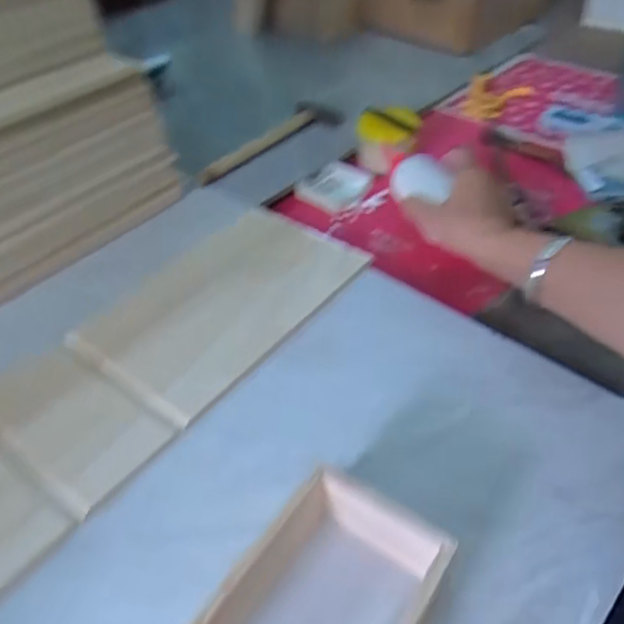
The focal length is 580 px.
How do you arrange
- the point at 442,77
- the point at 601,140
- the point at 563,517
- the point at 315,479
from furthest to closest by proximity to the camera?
the point at 442,77, the point at 601,140, the point at 563,517, the point at 315,479

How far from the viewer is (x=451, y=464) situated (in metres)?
0.442

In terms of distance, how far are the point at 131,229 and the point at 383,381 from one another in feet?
1.217

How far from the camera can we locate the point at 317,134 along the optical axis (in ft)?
2.712

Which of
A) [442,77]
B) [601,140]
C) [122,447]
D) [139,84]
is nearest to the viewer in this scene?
[122,447]

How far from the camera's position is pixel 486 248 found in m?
0.514

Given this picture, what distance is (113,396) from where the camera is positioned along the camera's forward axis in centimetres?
48.7

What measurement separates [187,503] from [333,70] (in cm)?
89.6

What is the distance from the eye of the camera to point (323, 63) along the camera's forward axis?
3.499ft

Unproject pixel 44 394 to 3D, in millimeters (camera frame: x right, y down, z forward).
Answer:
(-228, 70, 487)

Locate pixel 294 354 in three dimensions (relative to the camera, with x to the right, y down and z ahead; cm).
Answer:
(-1.5, 3.8, 50.9)

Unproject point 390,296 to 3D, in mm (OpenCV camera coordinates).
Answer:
(78, -15, 573)

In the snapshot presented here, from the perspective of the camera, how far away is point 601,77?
97.4 cm

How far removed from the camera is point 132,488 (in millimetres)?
430

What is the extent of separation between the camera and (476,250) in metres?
0.520

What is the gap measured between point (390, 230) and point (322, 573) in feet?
1.474

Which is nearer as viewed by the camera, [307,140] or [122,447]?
[122,447]

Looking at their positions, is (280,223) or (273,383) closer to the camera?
(273,383)

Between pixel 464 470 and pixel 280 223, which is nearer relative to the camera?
pixel 464 470

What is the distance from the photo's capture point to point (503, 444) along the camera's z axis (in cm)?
45.3

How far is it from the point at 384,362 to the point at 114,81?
0.401m

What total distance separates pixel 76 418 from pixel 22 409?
49 millimetres

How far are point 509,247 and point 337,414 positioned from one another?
0.683 ft
